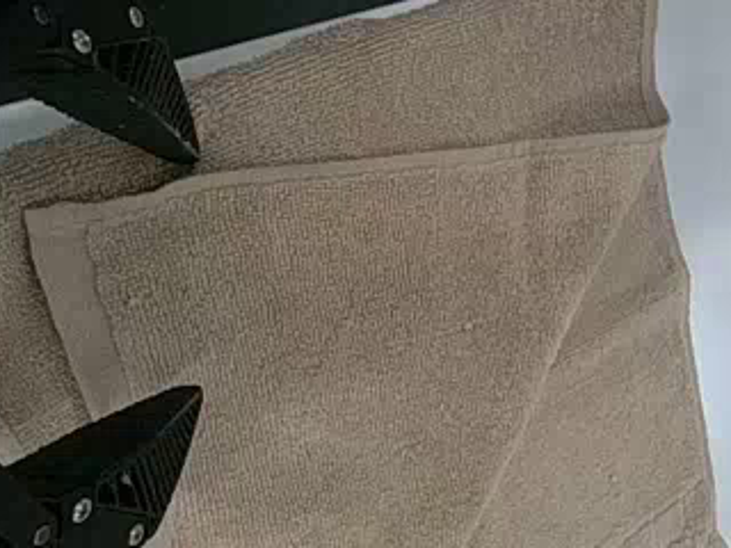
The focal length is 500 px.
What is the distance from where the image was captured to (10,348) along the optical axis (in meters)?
0.179

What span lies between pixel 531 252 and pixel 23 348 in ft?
0.730

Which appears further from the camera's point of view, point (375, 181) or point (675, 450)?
point (675, 450)

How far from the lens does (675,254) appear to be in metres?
0.294

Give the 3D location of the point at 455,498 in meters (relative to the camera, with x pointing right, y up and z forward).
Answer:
(0.047, -0.116, 0.254)

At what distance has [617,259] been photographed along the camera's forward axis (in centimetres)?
27.8

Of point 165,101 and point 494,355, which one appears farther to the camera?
point 494,355

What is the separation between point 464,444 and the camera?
25.2cm

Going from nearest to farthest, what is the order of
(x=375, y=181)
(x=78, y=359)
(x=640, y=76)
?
(x=78, y=359)
(x=375, y=181)
(x=640, y=76)

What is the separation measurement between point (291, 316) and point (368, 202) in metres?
0.060

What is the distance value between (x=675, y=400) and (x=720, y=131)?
17.6 centimetres

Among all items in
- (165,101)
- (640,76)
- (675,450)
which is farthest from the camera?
(675,450)

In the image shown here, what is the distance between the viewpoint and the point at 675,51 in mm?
274

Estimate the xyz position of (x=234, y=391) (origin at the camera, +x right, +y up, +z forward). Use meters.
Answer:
(-0.054, -0.049, 0.208)

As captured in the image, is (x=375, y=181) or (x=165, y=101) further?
(x=375, y=181)

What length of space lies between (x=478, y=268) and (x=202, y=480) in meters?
0.156

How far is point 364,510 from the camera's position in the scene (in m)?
0.236

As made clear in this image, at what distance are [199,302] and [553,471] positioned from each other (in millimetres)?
221

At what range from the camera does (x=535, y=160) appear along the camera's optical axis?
24.6 centimetres

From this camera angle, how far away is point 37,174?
0.577 feet

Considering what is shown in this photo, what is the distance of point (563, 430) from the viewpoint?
28.2 cm

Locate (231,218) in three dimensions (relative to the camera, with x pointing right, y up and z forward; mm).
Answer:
(-52, 22, 199)

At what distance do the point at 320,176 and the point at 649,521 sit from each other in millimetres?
315
